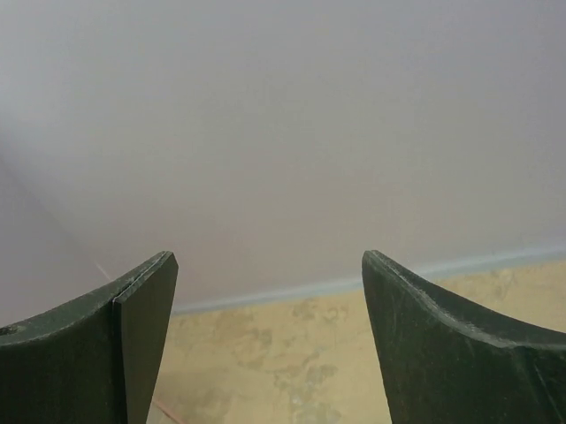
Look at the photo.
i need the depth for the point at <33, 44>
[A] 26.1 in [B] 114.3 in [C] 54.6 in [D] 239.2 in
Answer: [A]
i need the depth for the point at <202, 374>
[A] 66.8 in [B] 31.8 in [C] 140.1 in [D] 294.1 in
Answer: [B]
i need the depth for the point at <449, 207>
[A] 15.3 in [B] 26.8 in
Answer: [B]
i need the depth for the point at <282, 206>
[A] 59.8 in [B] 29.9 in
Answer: [B]
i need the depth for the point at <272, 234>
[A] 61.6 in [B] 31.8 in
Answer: [B]
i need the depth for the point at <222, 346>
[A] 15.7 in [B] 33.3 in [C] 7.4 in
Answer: [B]
